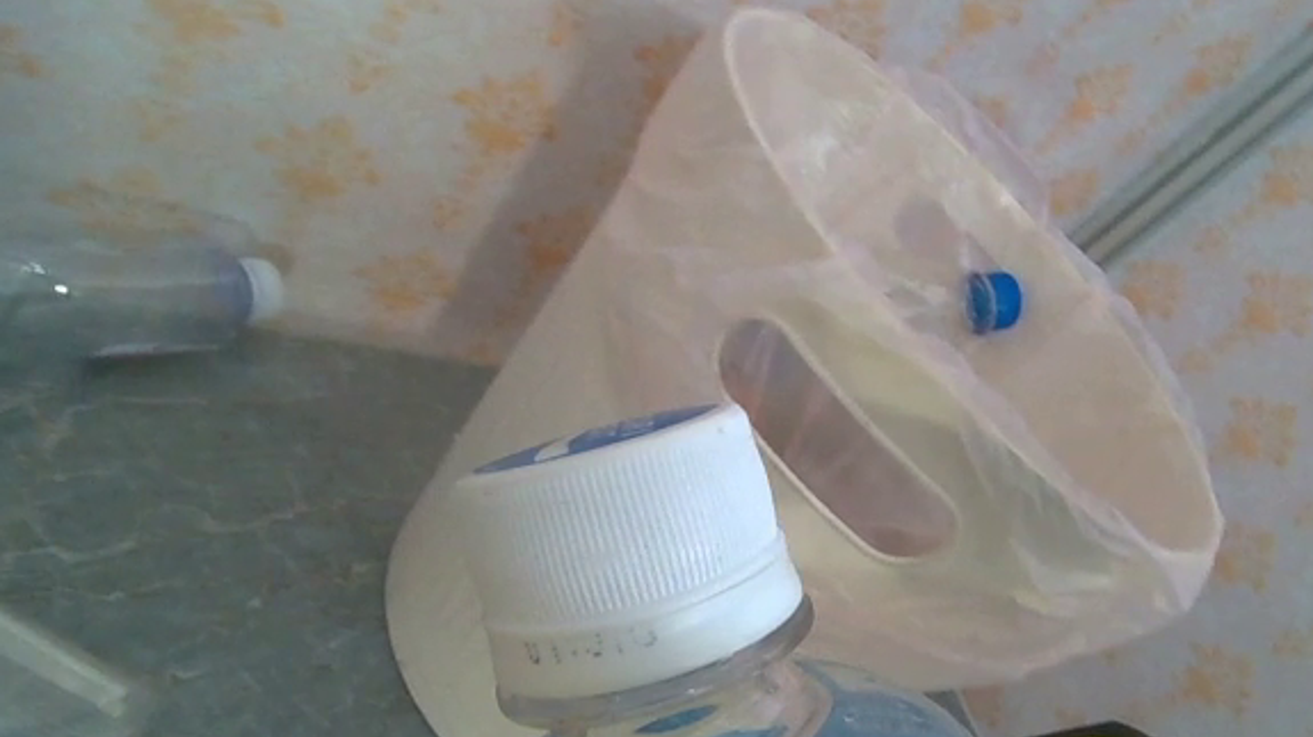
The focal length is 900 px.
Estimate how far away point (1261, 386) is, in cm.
65.8
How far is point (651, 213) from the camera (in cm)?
27.5
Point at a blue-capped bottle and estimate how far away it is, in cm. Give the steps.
Position in the image: (989, 297)
Edges: (893, 232), (994, 332)
Apparent size = sqrt((994 - 893)^2 + (332 - 232)^2) = 142 px
Real size: about 7.3 cm
Depth = focal length * real size / apparent size = 900 * 7.3 / 142 = 46.3 cm
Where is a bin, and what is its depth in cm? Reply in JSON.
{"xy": [914, 393], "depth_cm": 23.3}
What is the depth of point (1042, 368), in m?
0.450
